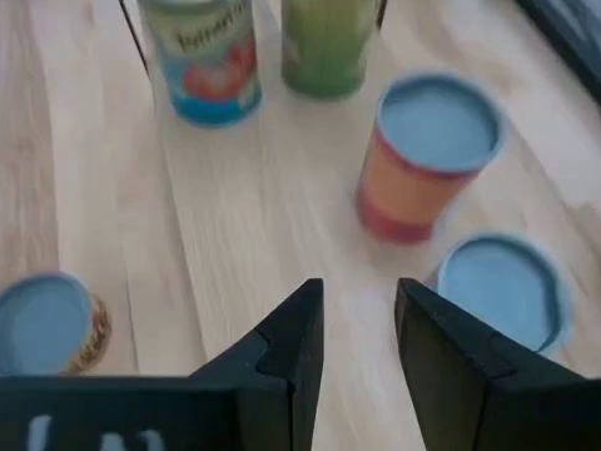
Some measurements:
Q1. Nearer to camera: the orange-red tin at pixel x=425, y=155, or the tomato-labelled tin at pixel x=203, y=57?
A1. The orange-red tin

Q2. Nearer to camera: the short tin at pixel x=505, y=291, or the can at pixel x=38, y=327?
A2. The short tin

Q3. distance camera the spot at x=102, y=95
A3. 36.6 cm

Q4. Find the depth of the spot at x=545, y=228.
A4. 31.0 cm

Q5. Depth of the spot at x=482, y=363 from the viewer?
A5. 5.9 cm

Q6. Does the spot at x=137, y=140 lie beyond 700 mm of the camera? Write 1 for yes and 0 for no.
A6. 0

